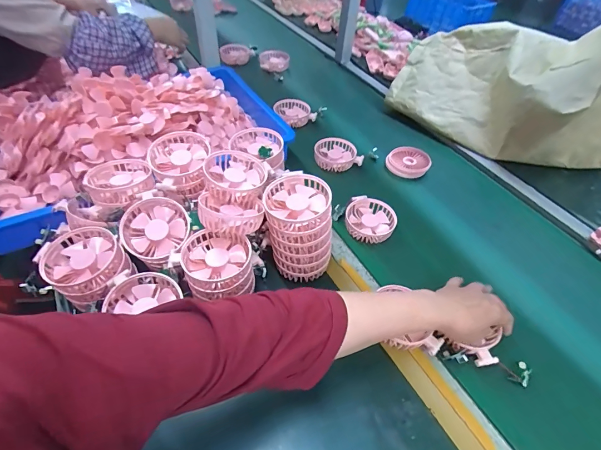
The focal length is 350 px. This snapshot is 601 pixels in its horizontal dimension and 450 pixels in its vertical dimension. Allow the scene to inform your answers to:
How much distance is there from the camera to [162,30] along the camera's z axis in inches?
45.96

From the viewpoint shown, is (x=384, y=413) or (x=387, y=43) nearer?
(x=384, y=413)

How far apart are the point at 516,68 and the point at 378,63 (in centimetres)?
43.2

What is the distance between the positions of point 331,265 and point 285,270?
0.250ft

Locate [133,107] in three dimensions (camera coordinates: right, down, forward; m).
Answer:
(-0.334, -0.235, 0.697)

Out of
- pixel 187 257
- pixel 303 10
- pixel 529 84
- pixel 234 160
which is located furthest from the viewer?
pixel 303 10

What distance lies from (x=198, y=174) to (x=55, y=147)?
0.335 metres

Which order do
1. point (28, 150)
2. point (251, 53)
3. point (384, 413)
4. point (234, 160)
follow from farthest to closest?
point (251, 53) > point (28, 150) > point (234, 160) > point (384, 413)

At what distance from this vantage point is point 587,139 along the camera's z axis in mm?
715

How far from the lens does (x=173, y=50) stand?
45.69 inches

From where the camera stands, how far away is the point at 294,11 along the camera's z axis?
5.003 feet

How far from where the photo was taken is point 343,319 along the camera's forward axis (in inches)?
14.20

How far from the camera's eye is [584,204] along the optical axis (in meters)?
0.719

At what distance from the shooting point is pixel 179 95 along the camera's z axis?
28.48 inches

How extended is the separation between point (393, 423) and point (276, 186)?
1.124 ft

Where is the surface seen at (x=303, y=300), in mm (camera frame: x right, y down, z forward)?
(3, 76, 350)

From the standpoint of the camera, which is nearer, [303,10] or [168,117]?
[168,117]

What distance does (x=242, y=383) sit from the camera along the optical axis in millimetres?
311

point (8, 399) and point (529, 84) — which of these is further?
point (529, 84)

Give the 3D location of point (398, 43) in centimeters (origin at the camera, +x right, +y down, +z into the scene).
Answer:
(33.0, -61.1, 117.3)

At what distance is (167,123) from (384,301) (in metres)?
0.514

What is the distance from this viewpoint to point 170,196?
524 mm

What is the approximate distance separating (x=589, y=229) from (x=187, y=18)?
219.2cm
